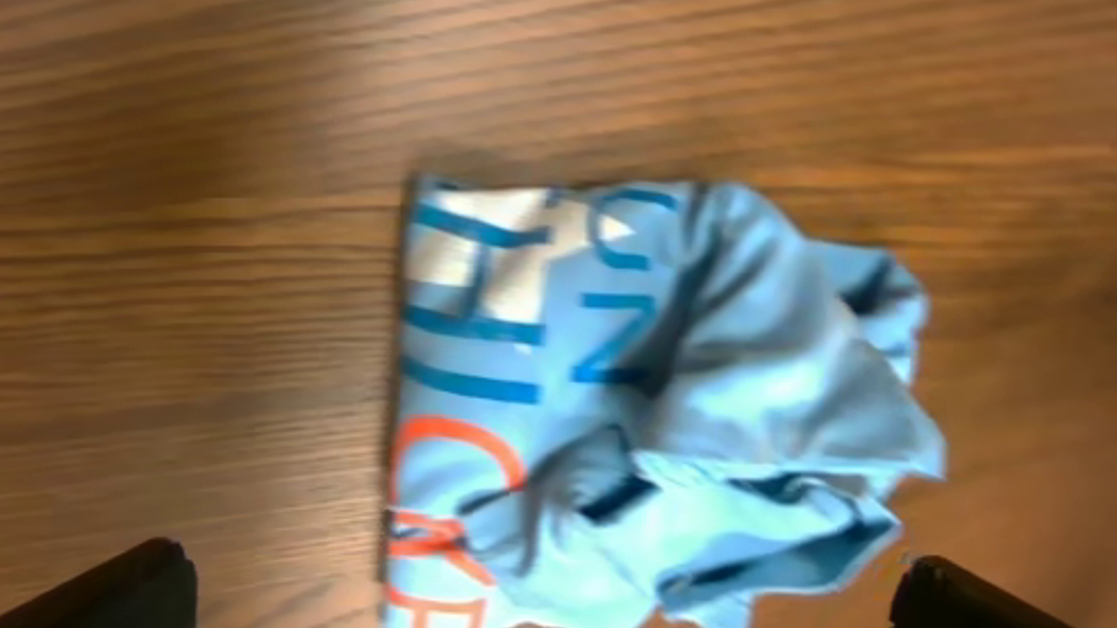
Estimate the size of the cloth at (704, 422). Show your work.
Real size ~ 19.1 cm
Edge pixels: (400, 408), (938, 433)
Apparent size = sqrt((938 - 400)**2 + (433 - 408)**2) = 539 px
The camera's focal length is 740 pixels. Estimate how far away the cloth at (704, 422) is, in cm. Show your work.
Distance from the camera = focal length * real size / apparent size = 740 * 19.1 / 539 = 26.2 cm
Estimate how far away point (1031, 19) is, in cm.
31.4
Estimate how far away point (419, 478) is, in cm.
27.2
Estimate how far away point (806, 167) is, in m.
0.309
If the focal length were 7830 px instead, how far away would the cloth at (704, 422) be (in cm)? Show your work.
Distance from the camera = focal length * real size / apparent size = 7830 * 19.1 / 539 = 277.5 cm
